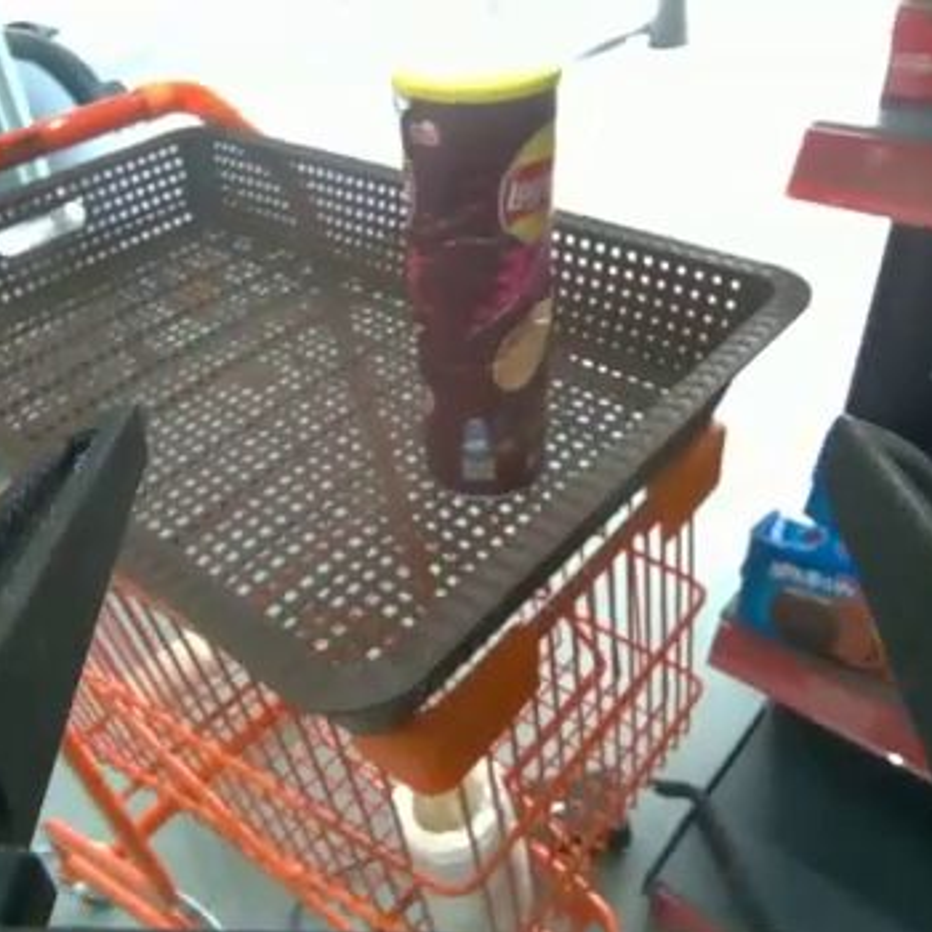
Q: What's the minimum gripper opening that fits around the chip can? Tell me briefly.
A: About 6.5 cm across.
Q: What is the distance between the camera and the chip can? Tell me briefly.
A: 38.1 cm or so.
